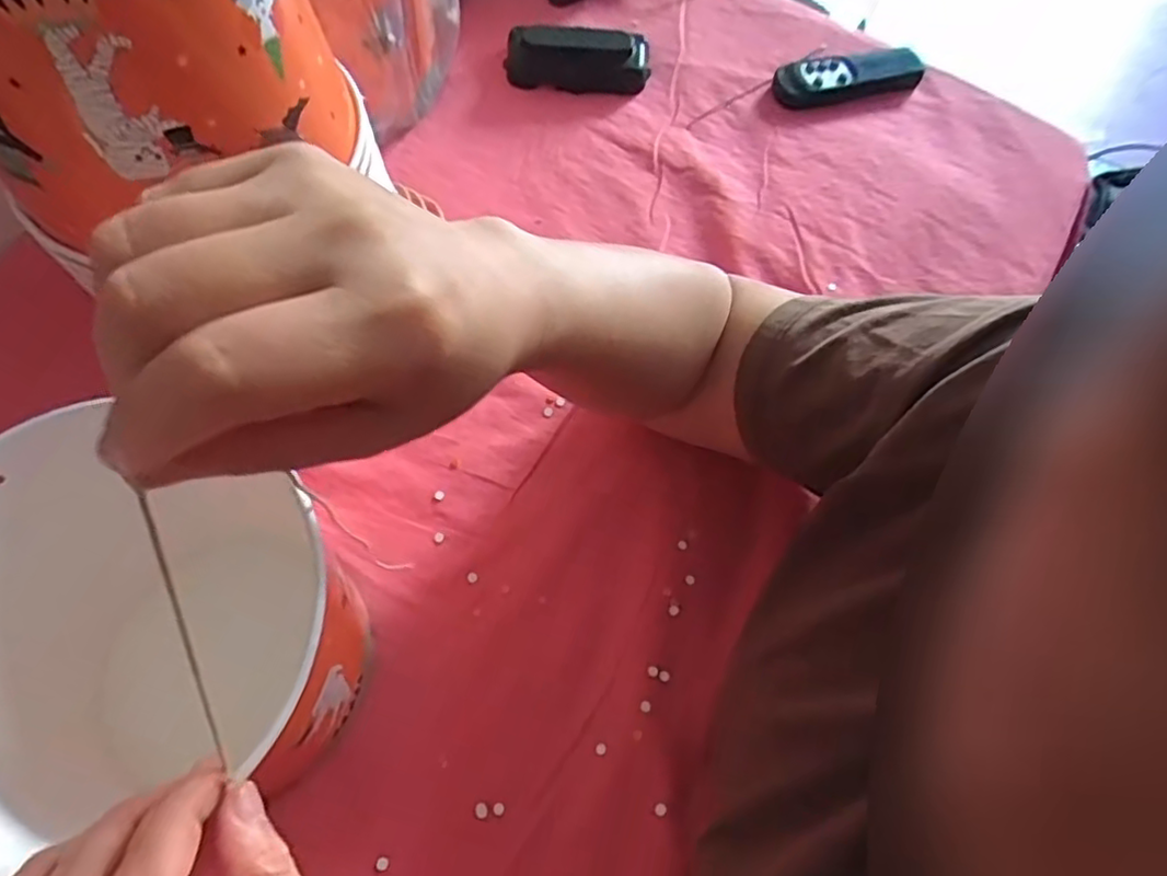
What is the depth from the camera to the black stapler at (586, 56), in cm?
53.5
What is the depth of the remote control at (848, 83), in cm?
54.2
